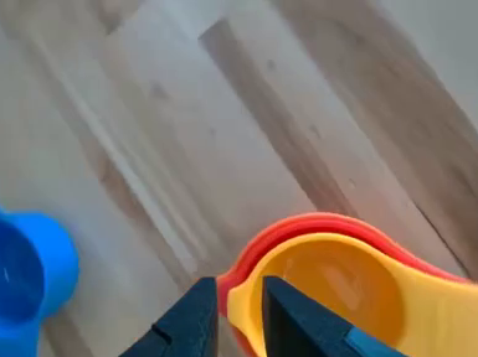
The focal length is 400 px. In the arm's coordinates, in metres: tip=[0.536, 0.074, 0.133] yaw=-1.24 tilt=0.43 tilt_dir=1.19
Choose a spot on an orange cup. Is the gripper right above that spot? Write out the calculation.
Orange cup: at (262, 253)
Where the gripper would land: (285, 253)
Error right in the image ≈ -0.011 m
Error up in the image ≈ -0.001 m
Image right, in the arm's axes = (cos(yaw), sin(yaw)) = (cos(-1.24), sin(-1.24)) = (0.325, -0.946)
Image up, in the arm's axes = (-sin(yaw), cos(yaw)) = (0.946, 0.325)
Move = error right × image right + error up × image up = -0.011 × (0.325, -0.946) + (-0.001) × (0.946, 0.325) = (-0.005, 0.010) m
New position = tip + move = (0.536, 0.074) + (-0.005, 0.010) = (0.531, 0.084) m
Distance to move = √((-0.005)² + 0.010²) = 0.011 m
Lined up (within 0.02 m)? 0.011 < 0.02, so yes
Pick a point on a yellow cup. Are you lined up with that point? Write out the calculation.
Yellow cup: at (396, 298)
Where the gripper would land: (285, 253)
Error right in the image ≈ 0.046 m
Error up in the image ≈ -0.018 m
Image right, in the arm's axes = (cos(yaw), sin(yaw)) = (cos(-1.24), sin(-1.24)) = (0.325, -0.946)
Image up, in the arm's axes = (-sin(yaw), cos(yaw)) = (0.946, 0.325)
Move = error right × image right + error up × image up = 0.046 × (0.325, -0.946) + (-0.018) × (0.946, 0.325) = (-0.002, -0.049) m
New position = tip + move = (0.536, 0.074) + (-0.002, -0.049) = (0.534, 0.025) m
Distance to move = √((-0.002)² + (-0.049)²) = 0.049 m
Lined up (within 0.02 m)? 0.049 ≥ 0.02, so no
